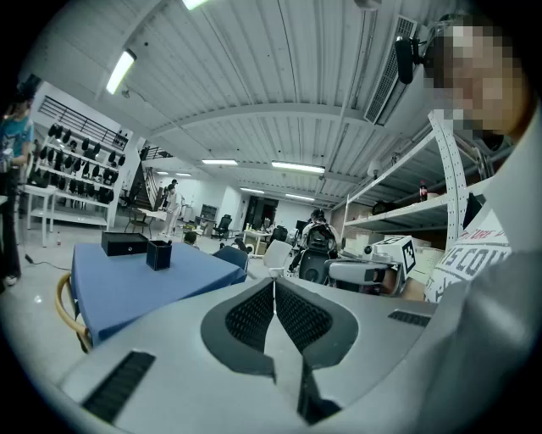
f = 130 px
From where this photo was taken, how far away is point (222, 186)? [m] No need to be exact. Leave out the unit. Answer: 4.9
Would point (239, 127) be more than 1.8 m from the camera in this shot? Answer: yes
which one is more distant point (174, 152) or point (210, 178) Answer: point (210, 178)
Figure out the depth difference between point (218, 235) and the closer point (321, 163)
[m] No need to be exact. Leave out the unit. Answer: 2.1
